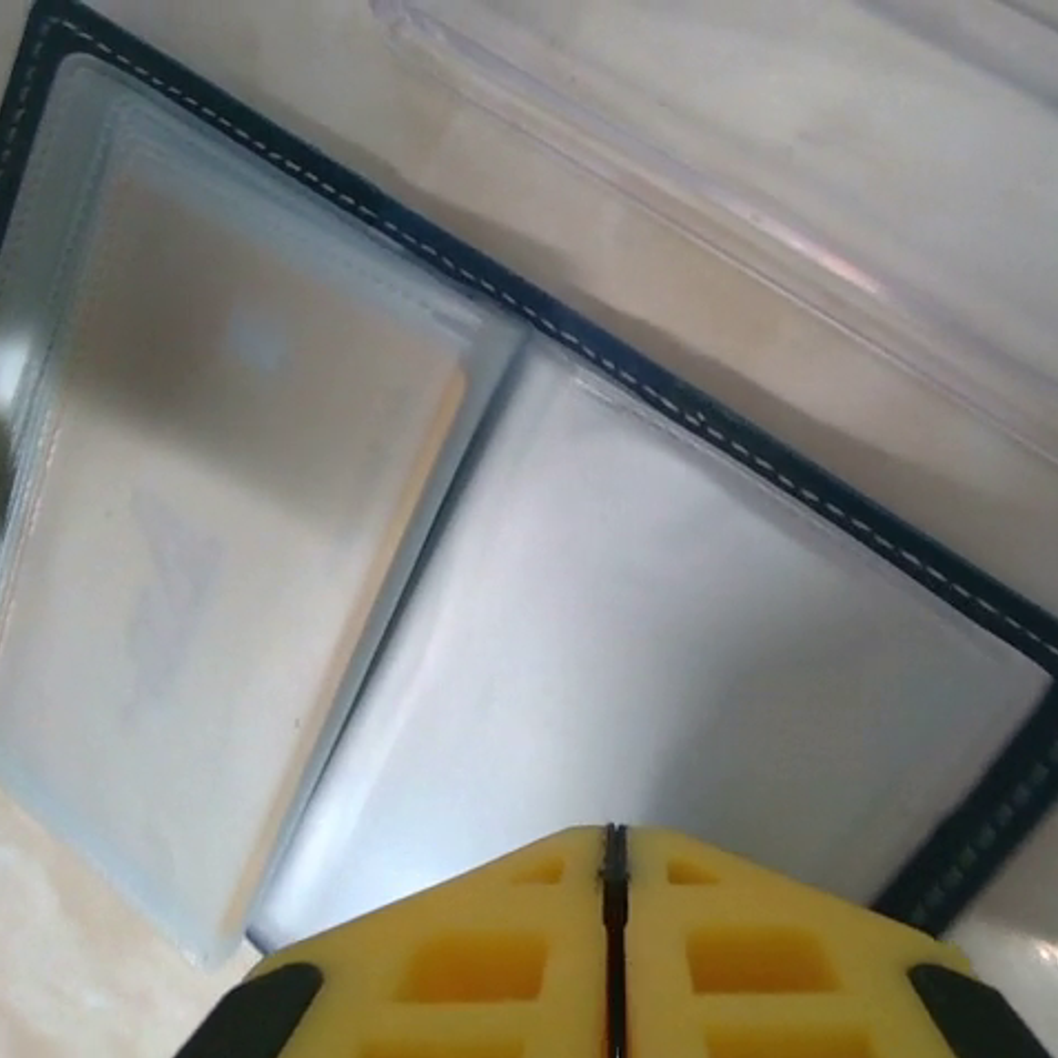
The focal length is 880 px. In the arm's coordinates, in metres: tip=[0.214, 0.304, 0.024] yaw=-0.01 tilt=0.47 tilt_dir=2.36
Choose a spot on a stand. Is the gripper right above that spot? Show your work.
Stand: pixel (903, 200)
Spot straight below the gripper: (664, 809)
Gap right in the image ≈ 0.026 m
Gap up in the image ≈ 0.071 m
Image right, in the arm's axes = (cos(yaw), sin(yaw)) = (cos(-0.01), sin(-0.01)) = (1.000, -0.010)
Image up, in the arm's axes = (-sin(yaw), cos(yaw)) = (0.010, 1.000)
Move = gap right × image right + gap up × image up = 0.026 × (1.000, -0.010) + 0.071 × (0.010, 1.000) = (0.027, 0.071) m
Goal = tip + move = (0.214, 0.304) + (0.027, 0.071) = (0.241, 0.375) m
Length of the move = √(0.027² + 0.071²) = 0.076 m
Lined up (within 0.02 m)? 0.076 ≥ 0.02, so no
